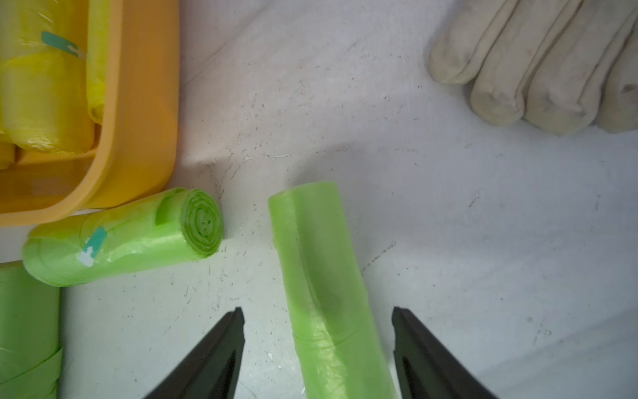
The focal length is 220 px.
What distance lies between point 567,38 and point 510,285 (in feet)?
0.512

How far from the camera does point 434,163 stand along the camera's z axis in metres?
0.168

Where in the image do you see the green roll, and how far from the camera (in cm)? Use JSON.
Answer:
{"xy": [320, 262], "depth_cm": 13.5}

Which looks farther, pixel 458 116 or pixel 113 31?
pixel 458 116

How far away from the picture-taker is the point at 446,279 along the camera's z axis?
161mm

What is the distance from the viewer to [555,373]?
147mm

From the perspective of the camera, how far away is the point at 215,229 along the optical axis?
0.577 ft

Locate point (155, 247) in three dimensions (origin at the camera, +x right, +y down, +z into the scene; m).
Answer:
(-0.102, 0.031, 0.144)

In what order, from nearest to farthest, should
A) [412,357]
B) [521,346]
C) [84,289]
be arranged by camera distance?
[412,357]
[521,346]
[84,289]

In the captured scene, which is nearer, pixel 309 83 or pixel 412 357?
pixel 412 357

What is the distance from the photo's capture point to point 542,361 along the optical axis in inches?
5.84

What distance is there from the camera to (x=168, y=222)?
0.464 ft

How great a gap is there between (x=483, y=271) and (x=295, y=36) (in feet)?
0.746

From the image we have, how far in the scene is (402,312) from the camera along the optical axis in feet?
0.293

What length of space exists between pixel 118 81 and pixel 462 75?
0.221 m

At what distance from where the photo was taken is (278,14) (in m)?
0.198

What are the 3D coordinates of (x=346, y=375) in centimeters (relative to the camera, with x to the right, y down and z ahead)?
(1.7, 9.2, 12.3)

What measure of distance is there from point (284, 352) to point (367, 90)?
0.668 ft
